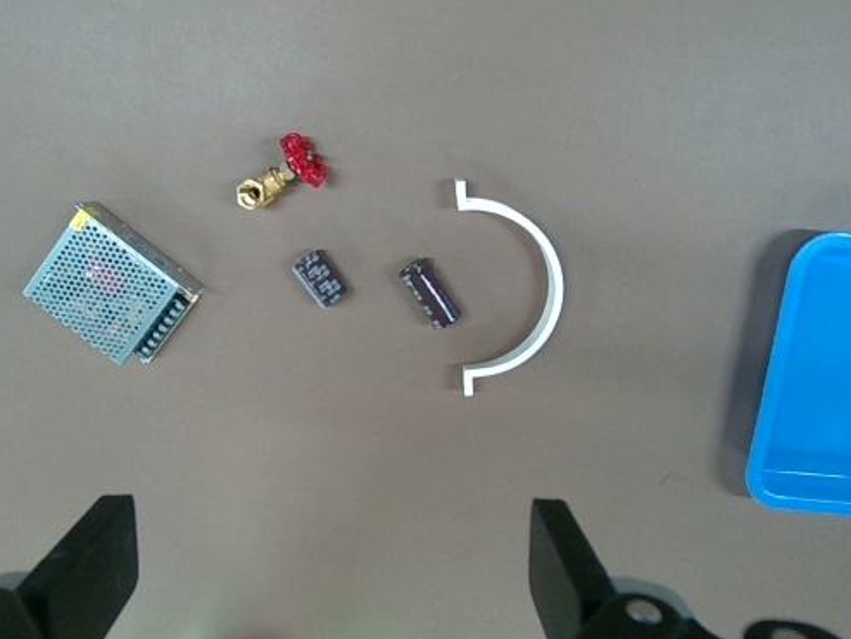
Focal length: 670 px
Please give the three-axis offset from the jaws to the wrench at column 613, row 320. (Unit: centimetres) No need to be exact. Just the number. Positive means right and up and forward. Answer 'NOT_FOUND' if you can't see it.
NOT_FOUND
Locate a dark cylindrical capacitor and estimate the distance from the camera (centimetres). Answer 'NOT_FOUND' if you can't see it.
column 428, row 292, 60 centimeters
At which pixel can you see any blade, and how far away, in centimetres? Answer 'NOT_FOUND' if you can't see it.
NOT_FOUND
